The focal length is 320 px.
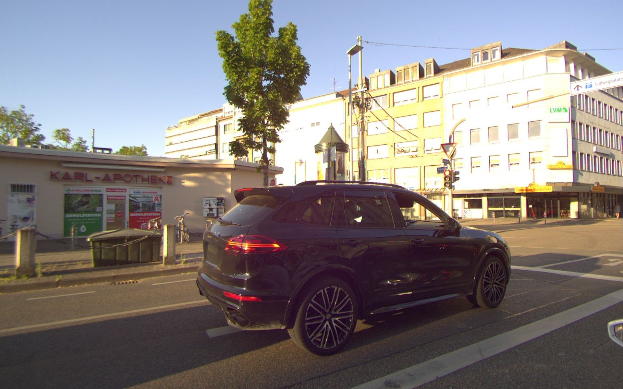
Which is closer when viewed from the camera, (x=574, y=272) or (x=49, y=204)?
(x=574, y=272)

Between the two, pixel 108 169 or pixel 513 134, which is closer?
pixel 108 169

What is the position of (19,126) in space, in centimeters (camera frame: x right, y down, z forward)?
(-2480, -567, 2695)

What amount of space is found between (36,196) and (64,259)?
338 inches

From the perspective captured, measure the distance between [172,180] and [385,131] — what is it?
30361 millimetres

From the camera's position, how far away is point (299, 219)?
3.13m

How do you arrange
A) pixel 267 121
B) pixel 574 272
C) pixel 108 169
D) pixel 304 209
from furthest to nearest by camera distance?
pixel 108 169 > pixel 267 121 > pixel 574 272 > pixel 304 209

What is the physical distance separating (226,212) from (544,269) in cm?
707

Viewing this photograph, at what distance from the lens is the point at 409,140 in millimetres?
39937

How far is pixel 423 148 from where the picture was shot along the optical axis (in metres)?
39.0

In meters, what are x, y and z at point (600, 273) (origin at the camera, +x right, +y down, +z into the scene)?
(5.94, 1.53, 6.62)

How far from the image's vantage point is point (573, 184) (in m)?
29.9

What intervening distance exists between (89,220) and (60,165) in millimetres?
2765

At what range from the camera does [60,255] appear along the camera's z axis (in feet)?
30.3

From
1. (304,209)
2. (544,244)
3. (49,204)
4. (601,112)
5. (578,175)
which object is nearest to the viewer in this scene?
(304,209)

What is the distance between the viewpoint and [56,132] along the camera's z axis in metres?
34.6

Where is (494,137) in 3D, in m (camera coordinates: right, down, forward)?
(22.81, -7.17, 40.42)

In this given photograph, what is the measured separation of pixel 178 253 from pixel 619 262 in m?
11.9

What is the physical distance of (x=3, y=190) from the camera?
1380 centimetres

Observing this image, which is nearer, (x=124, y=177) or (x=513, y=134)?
(x=124, y=177)

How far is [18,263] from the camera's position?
689 cm

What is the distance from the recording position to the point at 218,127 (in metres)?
59.5

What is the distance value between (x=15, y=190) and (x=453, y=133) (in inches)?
1582
